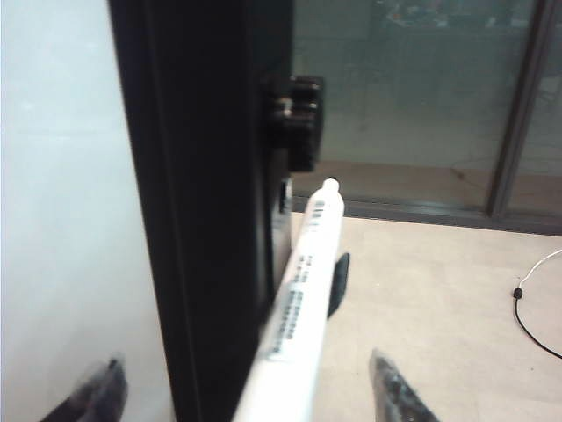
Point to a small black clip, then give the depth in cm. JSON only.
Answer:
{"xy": [337, 286], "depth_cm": 11.7}

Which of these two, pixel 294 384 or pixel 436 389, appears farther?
pixel 436 389

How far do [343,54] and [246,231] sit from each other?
1.535 metres

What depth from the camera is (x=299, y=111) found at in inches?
3.31

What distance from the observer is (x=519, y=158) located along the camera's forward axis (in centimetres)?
155.8

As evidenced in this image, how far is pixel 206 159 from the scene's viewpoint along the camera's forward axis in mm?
83

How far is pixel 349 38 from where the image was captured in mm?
1463

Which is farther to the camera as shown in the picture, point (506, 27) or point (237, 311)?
point (506, 27)

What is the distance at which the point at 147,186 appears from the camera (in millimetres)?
100

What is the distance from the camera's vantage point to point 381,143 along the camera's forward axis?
1629 mm

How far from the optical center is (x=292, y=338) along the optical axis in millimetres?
91

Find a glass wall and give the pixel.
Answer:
(414, 96)

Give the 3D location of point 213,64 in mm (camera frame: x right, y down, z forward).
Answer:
(-13, -27, 74)

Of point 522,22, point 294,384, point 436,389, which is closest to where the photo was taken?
point 294,384

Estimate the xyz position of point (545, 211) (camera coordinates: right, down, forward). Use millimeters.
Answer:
(1079, 7, 1666)

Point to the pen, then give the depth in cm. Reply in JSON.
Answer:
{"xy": [299, 298], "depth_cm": 10.3}

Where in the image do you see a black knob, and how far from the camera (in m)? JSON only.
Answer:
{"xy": [295, 114], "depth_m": 0.084}

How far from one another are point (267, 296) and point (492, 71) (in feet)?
5.299

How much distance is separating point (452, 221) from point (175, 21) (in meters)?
1.821

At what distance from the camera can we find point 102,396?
8.2cm

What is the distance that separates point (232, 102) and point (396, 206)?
1741 mm
